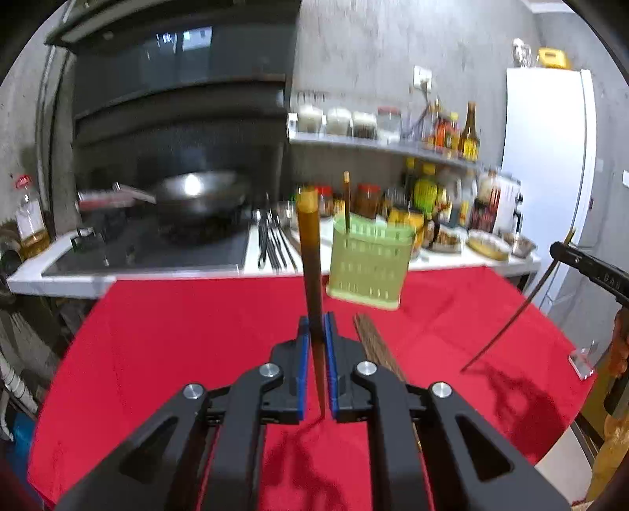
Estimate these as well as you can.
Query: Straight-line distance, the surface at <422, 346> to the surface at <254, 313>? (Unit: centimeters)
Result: It's about 27.5 centimeters.
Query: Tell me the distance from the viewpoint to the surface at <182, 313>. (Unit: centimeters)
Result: About 36.2 centimeters.
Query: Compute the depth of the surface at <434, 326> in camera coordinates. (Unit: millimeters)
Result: 378 millimeters.
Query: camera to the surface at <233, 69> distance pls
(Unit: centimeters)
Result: It's roughly 55.2 centimeters from the lens.
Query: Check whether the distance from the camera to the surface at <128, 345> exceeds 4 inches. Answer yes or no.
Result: Yes
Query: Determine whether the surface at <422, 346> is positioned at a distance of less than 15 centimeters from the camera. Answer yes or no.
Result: No
